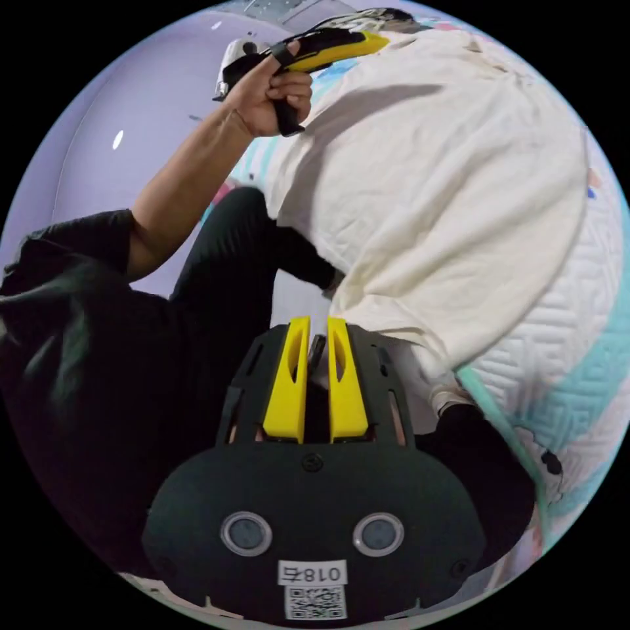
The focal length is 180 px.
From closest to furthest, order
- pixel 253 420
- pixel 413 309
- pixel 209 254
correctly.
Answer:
pixel 253 420 → pixel 413 309 → pixel 209 254

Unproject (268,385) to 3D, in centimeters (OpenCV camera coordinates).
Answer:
(-2.0, 2.7, 7.4)

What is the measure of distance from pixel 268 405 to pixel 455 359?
6.98 inches

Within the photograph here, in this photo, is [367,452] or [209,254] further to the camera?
[209,254]

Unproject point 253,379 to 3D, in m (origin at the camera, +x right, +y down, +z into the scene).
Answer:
(-0.028, 0.025, 0.077)

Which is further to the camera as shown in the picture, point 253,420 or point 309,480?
point 253,420

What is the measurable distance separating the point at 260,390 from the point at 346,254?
229 millimetres

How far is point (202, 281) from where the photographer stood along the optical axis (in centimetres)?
32.9

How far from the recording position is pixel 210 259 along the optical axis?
34.2 centimetres

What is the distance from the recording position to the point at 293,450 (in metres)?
0.05

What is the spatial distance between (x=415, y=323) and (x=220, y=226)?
16.53 inches

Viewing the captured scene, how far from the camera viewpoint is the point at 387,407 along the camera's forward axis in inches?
2.59

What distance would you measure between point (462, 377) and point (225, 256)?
441 mm

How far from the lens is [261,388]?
0.07 meters

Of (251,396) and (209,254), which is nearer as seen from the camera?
(251,396)

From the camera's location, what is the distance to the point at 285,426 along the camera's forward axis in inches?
2.35

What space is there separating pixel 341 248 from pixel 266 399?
0.24m

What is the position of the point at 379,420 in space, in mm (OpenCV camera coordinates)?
(24, 37, 61)

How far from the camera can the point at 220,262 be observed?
346 millimetres

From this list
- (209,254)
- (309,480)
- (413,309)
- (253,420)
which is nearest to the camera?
(309,480)

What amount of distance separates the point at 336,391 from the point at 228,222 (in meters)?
0.43

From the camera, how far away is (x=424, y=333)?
174 millimetres

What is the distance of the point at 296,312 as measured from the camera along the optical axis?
3.560 feet
